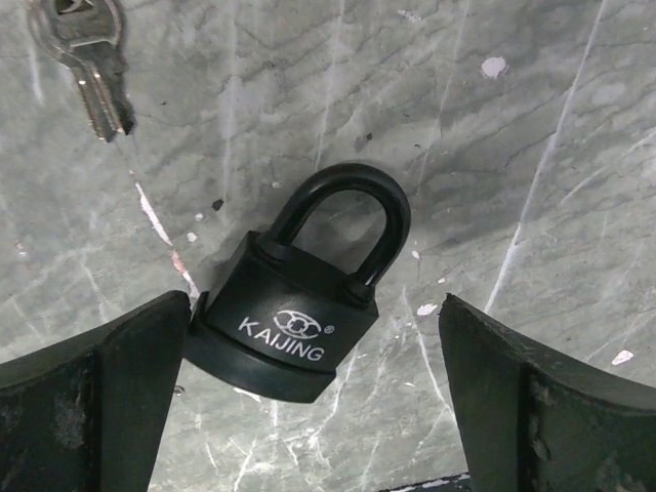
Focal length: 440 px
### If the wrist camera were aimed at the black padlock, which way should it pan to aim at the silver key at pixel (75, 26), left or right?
left

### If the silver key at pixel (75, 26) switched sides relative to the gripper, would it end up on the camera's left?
no

